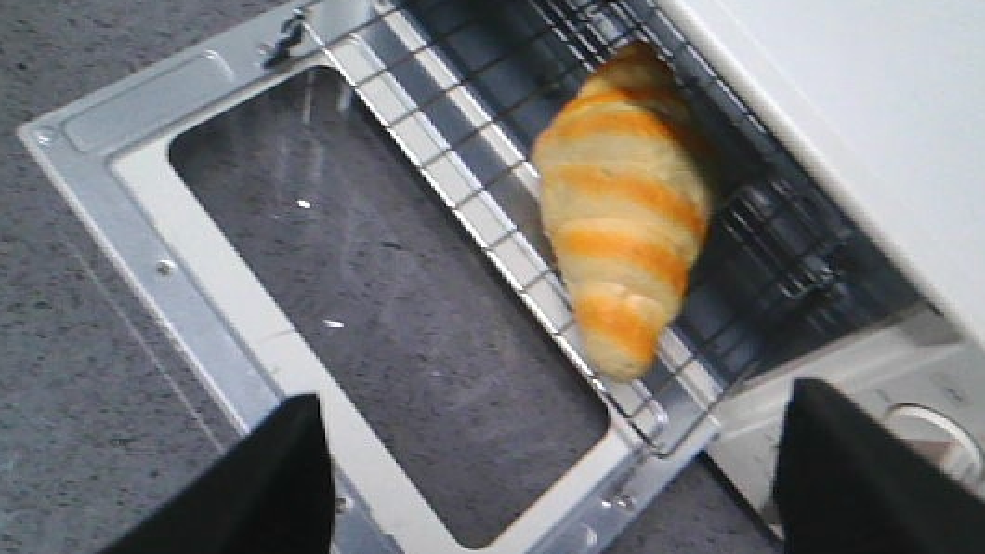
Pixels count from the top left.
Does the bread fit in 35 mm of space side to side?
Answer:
No.
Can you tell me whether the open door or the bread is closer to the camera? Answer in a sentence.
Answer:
It's the bread.
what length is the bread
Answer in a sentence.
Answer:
That's around 111 mm.
